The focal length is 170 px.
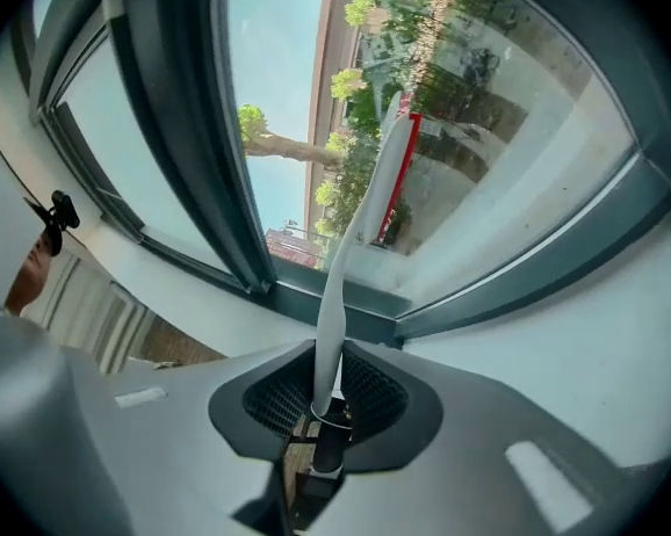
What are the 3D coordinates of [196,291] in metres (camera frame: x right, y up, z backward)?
(-0.643, -0.118, -0.685)

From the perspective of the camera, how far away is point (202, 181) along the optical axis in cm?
22.4

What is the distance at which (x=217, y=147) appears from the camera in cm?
21.6

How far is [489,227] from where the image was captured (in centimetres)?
26.3

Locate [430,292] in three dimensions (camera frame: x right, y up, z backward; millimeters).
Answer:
(306, -83, -528)

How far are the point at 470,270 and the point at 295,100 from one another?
49.9 cm

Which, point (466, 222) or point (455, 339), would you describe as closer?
point (466, 222)

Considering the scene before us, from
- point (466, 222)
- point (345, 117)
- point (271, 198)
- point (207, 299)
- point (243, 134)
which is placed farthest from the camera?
point (207, 299)

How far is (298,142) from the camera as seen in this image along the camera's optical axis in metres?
0.236

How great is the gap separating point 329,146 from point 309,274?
19.19 inches

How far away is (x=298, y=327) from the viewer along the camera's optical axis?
0.717m

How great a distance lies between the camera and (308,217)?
0.398 metres

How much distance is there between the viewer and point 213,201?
0.864ft

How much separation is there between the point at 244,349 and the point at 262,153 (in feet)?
2.299

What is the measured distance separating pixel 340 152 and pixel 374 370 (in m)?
0.281

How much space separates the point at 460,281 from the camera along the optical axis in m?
0.421

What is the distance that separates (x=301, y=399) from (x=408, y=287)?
0.519m

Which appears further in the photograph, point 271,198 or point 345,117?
point 271,198

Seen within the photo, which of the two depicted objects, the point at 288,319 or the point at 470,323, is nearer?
the point at 470,323

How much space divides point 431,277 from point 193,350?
2.357 metres

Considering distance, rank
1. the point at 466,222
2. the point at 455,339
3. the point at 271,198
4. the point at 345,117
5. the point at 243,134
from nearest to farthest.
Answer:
the point at 345,117 < the point at 243,134 < the point at 466,222 < the point at 271,198 < the point at 455,339

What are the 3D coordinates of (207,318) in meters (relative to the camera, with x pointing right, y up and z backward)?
(-0.558, -0.227, -0.652)

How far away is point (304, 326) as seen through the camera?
2.371 feet
